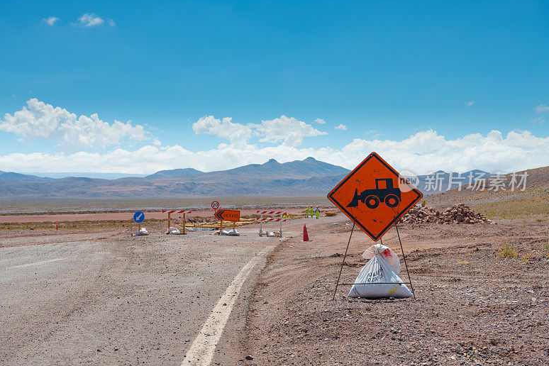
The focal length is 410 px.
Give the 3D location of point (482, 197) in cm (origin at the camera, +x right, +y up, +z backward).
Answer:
(3218, -226, -6430)

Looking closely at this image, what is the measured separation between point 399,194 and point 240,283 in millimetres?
4152

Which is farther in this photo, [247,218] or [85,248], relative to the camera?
[247,218]

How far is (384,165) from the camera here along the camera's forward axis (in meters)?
6.82

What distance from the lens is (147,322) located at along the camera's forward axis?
20.0 feet

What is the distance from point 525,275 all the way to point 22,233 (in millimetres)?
29470

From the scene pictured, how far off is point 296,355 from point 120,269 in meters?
7.98

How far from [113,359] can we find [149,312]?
7.05 feet

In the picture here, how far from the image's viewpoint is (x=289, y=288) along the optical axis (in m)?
8.43

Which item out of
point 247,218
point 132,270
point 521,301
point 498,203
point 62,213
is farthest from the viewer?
point 62,213

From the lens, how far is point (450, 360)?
4129mm

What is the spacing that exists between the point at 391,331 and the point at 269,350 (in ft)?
4.94

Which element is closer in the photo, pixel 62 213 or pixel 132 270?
pixel 132 270

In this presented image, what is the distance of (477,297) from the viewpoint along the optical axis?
6.47m

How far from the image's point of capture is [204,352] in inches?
187

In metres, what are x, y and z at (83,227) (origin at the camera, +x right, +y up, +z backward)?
(-16.35, -3.80, -35.34)

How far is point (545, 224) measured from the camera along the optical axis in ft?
70.2

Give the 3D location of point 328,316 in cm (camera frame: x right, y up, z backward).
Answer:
(74, -185, -574)

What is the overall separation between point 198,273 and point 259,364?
6.28 meters

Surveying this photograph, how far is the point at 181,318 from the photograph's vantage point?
20.6ft

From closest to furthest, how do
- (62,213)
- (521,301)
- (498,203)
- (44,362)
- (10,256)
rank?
(44,362) → (521,301) → (10,256) → (498,203) → (62,213)

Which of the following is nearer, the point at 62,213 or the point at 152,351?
the point at 152,351

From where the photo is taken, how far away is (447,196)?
75104 mm
